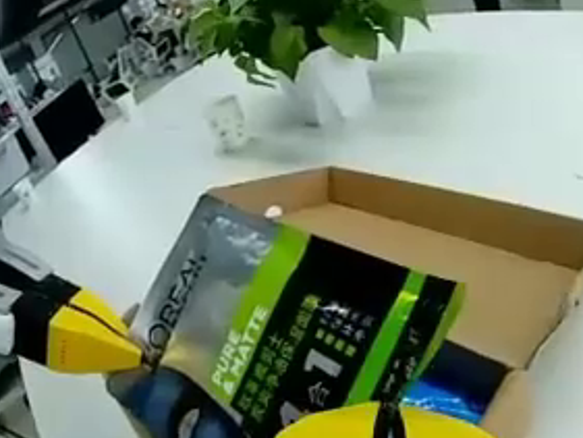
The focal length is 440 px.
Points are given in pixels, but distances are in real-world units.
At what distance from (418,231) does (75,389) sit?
427 millimetres

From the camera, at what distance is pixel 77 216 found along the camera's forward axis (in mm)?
894

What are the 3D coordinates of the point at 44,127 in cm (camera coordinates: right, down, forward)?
(-146.3, -49.5, 222.6)

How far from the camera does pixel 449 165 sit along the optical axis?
18.96 inches

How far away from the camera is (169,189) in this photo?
2.525ft

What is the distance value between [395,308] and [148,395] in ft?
0.416

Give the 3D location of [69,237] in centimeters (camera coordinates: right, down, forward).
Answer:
(-46.4, 4.1, 82.6)

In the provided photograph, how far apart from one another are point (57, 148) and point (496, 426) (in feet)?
8.508

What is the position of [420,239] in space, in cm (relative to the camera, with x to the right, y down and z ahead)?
(11.2, 1.9, 37.3)

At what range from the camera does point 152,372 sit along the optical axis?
19.1 centimetres

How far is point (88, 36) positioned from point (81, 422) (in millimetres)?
6893

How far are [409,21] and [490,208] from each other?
36.51 inches

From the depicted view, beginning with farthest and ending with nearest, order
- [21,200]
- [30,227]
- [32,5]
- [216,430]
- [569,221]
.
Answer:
1. [32,5]
2. [21,200]
3. [30,227]
4. [569,221]
5. [216,430]

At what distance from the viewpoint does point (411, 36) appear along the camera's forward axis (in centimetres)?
95.8

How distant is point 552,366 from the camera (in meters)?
0.248

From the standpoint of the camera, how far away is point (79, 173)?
1199mm

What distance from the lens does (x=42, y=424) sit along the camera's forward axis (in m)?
0.425

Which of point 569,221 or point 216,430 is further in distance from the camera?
point 569,221

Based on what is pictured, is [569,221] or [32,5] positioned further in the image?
[32,5]

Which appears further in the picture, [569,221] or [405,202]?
[405,202]

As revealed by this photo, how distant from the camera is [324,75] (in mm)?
645

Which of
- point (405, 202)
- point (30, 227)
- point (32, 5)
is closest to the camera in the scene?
point (405, 202)

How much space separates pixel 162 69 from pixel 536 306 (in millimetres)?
5600
